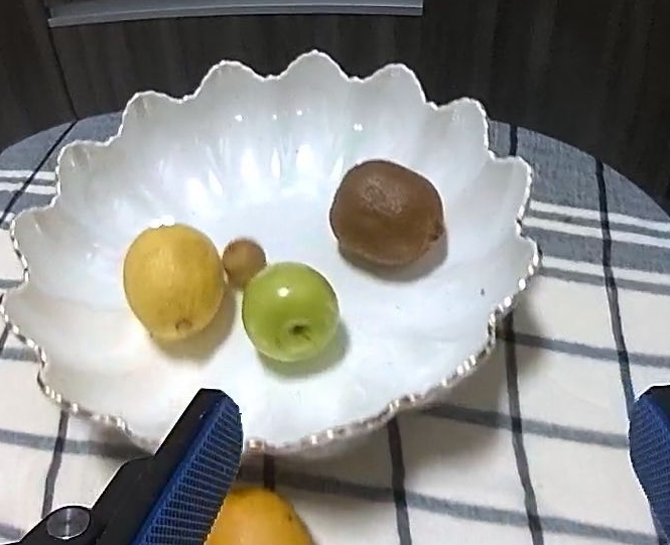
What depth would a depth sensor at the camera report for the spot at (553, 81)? 79.8 centimetres
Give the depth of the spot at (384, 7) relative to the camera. 75.5 centimetres
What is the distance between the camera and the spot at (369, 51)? 81.1 centimetres
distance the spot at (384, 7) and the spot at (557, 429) 63.7 centimetres
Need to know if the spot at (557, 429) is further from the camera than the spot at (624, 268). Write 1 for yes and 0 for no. 0
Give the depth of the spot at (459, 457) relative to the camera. 27.7 centimetres
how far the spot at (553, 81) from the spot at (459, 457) 67.5 centimetres
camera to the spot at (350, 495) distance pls 27.1 centimetres
